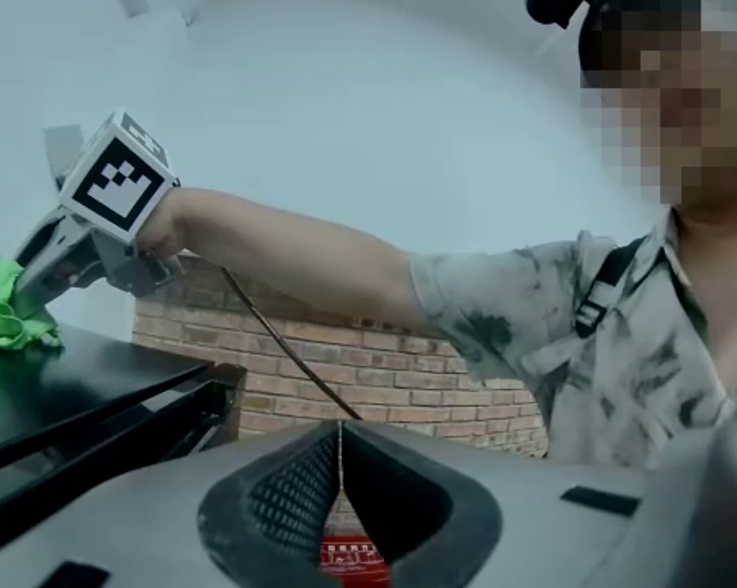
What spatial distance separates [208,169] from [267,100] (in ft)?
0.944

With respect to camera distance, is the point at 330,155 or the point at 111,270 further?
the point at 330,155

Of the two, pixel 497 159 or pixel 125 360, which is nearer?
pixel 125 360

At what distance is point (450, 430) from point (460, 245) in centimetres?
64.3

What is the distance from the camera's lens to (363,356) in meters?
0.753

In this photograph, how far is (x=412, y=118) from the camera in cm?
72.2

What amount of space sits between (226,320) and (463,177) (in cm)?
86.9

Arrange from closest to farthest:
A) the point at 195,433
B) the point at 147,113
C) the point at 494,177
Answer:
the point at 195,433, the point at 147,113, the point at 494,177

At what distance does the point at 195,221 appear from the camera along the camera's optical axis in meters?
0.193

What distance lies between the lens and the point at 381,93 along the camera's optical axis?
2.295 ft

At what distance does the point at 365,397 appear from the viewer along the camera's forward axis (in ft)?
2.438

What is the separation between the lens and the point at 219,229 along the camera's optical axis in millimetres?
207

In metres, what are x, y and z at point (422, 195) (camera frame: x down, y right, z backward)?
(-0.288, 0.161, -0.694)

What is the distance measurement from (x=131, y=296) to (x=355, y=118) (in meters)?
0.867

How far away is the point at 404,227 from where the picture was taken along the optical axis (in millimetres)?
664

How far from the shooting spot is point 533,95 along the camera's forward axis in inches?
39.37

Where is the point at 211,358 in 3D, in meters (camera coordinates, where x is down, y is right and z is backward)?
(0.191, -0.453, -0.621)

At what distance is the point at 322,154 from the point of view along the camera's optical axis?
61.4cm

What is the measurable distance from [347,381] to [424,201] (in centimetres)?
58.4

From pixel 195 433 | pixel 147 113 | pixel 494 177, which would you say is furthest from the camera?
pixel 494 177

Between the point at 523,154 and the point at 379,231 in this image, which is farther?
the point at 523,154

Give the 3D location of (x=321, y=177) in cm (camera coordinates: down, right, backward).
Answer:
(-30.9, -12.0, -60.4)

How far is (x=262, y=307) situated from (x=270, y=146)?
458 mm
